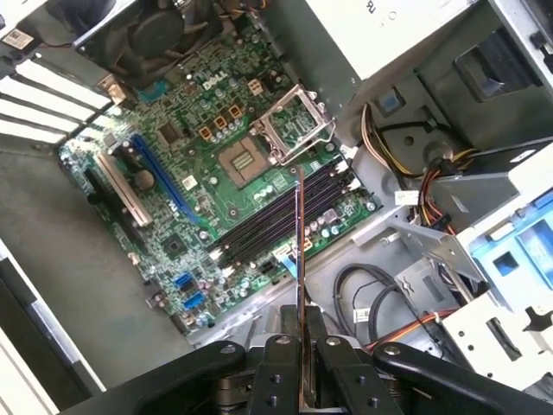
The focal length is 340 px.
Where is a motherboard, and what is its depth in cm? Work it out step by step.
Location: (187, 172)
Endpoints: (122, 245), (323, 111)
Apparent size = sqrt((323 - 122)^2 + (245 - 111)^2) = 242 px
Actual size ≈ 24.7 cm
Depth = focal length * actual size / apparent size = 340 * 24.7 / 242 = 34.7 cm
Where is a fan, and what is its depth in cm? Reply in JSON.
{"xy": [150, 35], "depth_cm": 24.4}
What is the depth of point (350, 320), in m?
0.36
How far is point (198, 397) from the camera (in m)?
0.10
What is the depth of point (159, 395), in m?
0.09
